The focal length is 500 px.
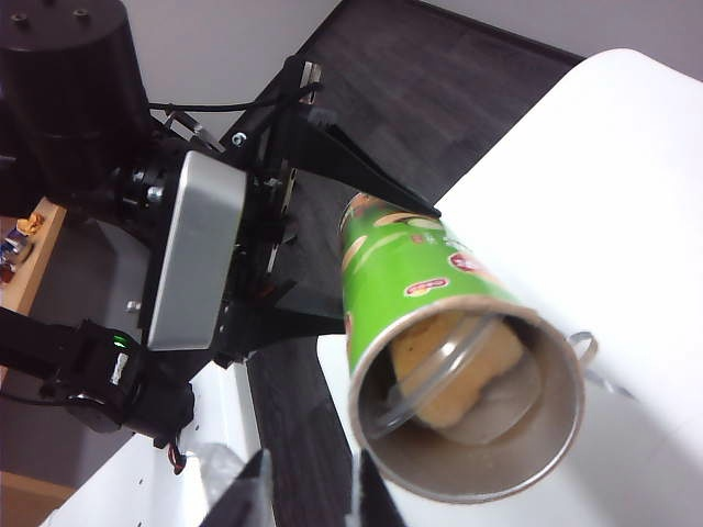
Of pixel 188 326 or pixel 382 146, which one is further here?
pixel 382 146

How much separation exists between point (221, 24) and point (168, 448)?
2826mm

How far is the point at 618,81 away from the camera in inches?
20.53

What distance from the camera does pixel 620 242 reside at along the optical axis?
1.398 ft

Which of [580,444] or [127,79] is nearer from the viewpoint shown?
[127,79]

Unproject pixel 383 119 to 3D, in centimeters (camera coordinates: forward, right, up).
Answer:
(231.3, 12.1, 66.1)

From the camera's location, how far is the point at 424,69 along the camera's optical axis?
229.9 centimetres

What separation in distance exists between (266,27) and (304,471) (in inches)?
100.06

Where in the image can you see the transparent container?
(428, 373)

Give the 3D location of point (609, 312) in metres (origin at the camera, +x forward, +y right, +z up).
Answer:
(0.400, 0.200, -0.040)

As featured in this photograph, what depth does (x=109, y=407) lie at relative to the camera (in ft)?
1.595

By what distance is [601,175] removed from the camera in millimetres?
475

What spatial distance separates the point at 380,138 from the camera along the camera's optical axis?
224.2 cm

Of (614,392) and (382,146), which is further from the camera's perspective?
(382,146)

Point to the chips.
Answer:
(462, 362)

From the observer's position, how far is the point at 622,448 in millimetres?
344

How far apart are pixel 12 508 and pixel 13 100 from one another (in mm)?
1633

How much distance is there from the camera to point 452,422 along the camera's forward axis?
0.178m

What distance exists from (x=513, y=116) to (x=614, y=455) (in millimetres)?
1577
